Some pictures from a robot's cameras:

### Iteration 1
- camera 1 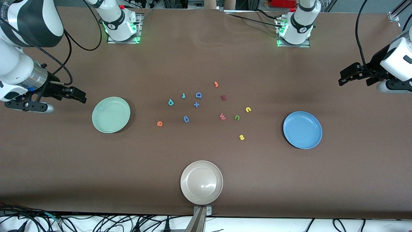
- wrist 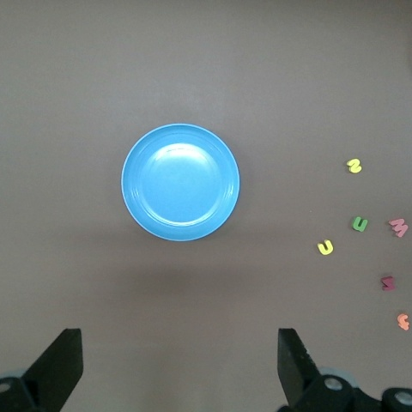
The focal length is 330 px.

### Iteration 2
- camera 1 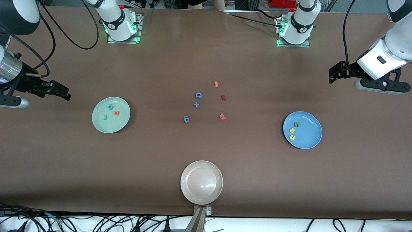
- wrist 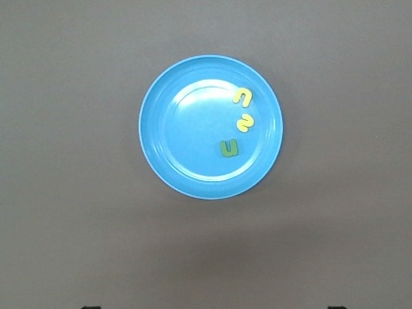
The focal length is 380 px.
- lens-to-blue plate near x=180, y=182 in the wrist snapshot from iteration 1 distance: 57.6 cm
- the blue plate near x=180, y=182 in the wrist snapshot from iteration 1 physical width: 20.0 cm
